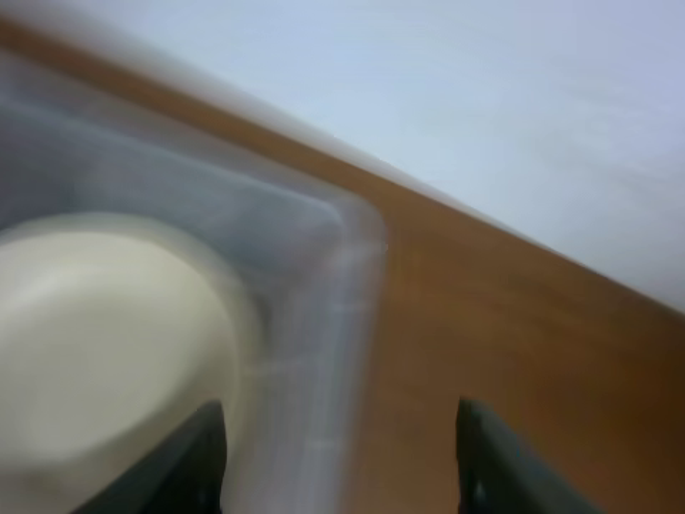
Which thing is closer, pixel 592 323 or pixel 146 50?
pixel 146 50

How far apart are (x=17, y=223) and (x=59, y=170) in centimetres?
4.8

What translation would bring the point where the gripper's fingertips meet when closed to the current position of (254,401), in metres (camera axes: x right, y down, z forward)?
(-0.061, 0.070, 0.238)

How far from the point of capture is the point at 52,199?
1.044 feet

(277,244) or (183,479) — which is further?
(277,244)

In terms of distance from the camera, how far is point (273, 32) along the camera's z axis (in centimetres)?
37.1

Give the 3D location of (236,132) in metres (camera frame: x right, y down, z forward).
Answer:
(-0.093, -0.109, 0.402)

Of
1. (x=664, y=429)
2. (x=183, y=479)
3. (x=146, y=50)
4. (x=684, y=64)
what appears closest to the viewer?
(x=183, y=479)

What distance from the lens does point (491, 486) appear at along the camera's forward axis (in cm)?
7.2

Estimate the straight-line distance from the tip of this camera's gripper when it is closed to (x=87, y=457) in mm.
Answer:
241

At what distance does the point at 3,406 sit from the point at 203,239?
6.48 inches

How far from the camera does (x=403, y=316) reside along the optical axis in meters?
0.415

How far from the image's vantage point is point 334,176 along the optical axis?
1.423ft

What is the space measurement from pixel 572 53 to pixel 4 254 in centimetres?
41.6

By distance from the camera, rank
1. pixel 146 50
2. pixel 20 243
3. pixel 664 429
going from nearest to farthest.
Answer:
pixel 20 243
pixel 146 50
pixel 664 429

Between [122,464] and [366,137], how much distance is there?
332 millimetres

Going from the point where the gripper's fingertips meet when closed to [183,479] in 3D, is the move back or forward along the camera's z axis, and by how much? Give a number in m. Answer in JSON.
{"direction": "back", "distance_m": 0.025}

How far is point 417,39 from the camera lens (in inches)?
13.74

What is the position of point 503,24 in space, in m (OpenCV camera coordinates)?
(0.120, -0.174, 0.348)

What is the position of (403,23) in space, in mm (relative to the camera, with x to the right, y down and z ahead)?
(44, -171, 339)

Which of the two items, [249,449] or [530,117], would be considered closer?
[249,449]

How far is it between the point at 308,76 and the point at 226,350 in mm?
241

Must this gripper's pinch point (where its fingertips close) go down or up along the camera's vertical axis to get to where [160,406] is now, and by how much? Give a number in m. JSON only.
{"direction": "down", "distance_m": 0.061}

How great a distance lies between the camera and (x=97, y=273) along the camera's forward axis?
29.7cm

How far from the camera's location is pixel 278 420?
33.6 cm

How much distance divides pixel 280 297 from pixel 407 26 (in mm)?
226

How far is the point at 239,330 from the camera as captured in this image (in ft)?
1.126
